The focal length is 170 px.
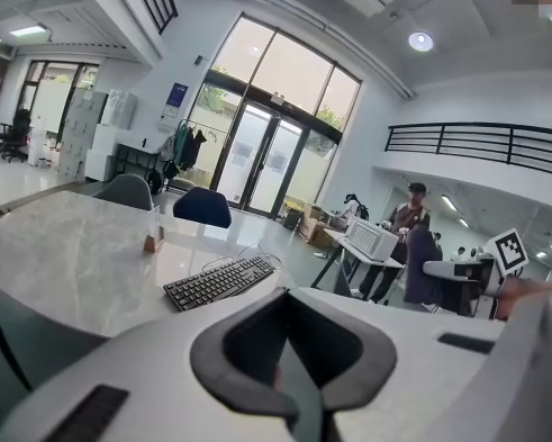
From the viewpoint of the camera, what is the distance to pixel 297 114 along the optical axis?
340.8cm

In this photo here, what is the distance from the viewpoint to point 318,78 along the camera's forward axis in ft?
10.437

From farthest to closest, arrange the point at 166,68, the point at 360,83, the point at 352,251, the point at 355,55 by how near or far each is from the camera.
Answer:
the point at 360,83
the point at 355,55
the point at 166,68
the point at 352,251

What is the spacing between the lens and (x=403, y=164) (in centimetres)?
335.1

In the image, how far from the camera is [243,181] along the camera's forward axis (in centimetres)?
370.8

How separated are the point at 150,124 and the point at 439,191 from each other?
21.799 feet

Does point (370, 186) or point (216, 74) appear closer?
point (216, 74)

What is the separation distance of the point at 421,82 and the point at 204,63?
5097mm

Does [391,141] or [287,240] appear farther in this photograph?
[391,141]

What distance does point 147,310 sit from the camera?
1.099 feet

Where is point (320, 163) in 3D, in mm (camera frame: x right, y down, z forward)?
(1124, -1436, 4002)

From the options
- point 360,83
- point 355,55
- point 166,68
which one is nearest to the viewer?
point 166,68

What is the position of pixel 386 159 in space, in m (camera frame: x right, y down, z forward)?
(2.916, -1.609, 3.794)

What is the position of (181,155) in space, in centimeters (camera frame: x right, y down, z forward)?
(-172.7, -115.3, 273.9)

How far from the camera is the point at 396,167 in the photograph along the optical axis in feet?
11.507

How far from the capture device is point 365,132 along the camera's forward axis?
3.606 m

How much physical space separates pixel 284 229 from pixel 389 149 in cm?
353.9

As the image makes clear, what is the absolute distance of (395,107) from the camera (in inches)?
137.93

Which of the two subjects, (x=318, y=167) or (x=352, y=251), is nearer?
(x=352, y=251)

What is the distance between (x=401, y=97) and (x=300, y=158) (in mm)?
3528

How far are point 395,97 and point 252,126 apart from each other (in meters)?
4.111

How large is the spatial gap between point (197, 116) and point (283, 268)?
11.821 ft

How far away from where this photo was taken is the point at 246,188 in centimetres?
378.0
